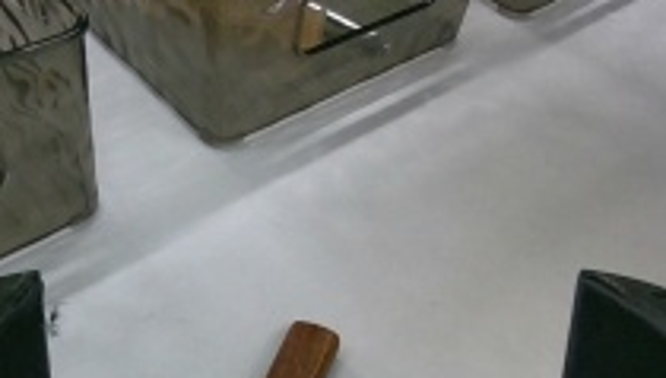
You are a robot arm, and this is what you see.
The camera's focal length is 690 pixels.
From the viewpoint of this photo, the spot at pixel <118, 284> is nine inches away.
The distance from the camera to the spot at pixel <242, 335> is eight inches.
Relative to the camera, the spot at pixel <493, 27> sits at a depth of fourteen inches.
The straight-line distance between the spot at pixel <550, 201> and the spot at pixel <306, 182> is four inches.
The distance between the camera and the spot at pixel <610, 214> comes out to eleven inches.
The spot at pixel <378, 1> lies at a distance from the spot at pixel <610, 214> of about six inches.
Of the spot at pixel <550, 201> and the spot at pixel <378, 1>, the more distant from the viewpoint is the spot at pixel <378, 1>.
The spot at pixel <306, 182> is at a depth of eleven inches.
